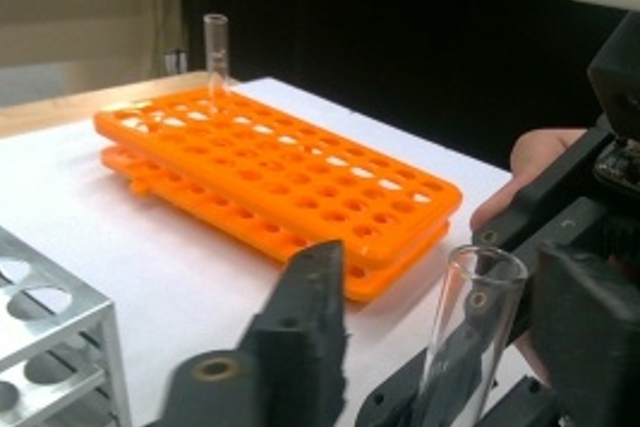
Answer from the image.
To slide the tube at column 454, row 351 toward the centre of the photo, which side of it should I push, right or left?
right

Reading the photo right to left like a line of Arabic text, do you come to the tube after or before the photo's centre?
before

